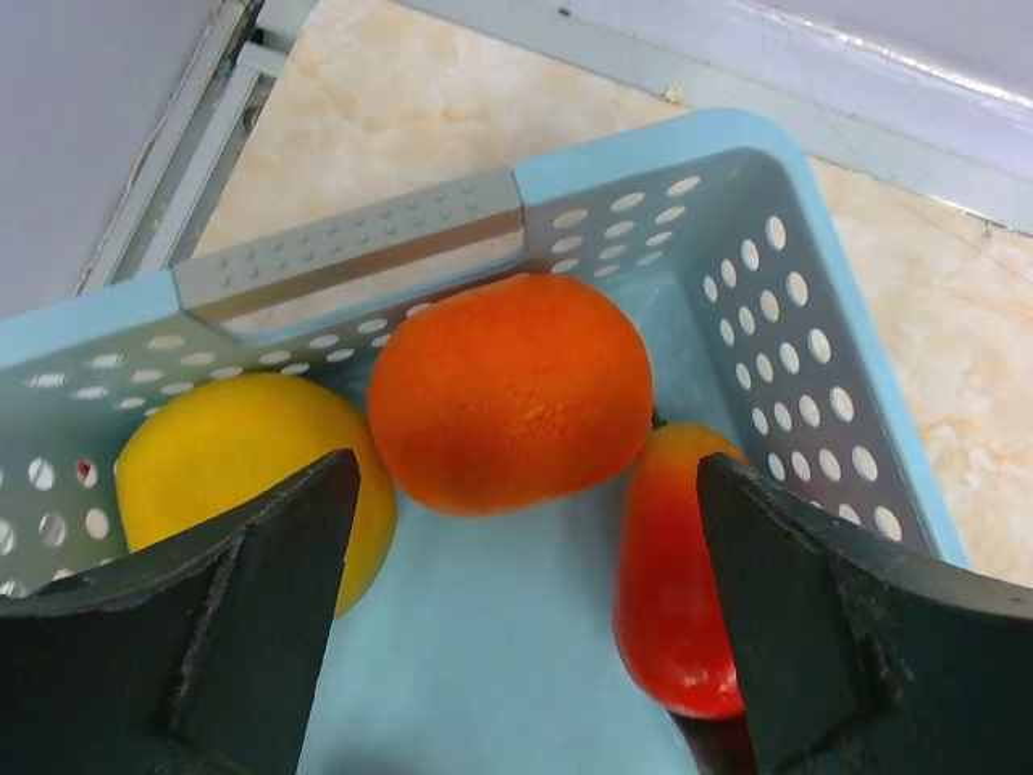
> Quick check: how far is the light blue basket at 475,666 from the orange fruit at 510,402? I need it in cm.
10.5 centimeters
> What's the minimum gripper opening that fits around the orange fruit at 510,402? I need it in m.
0.073 meters
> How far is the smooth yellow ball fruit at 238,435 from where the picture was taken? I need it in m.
0.161 meters
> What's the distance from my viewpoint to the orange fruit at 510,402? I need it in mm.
147 millimeters
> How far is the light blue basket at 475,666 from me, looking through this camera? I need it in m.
0.204 meters
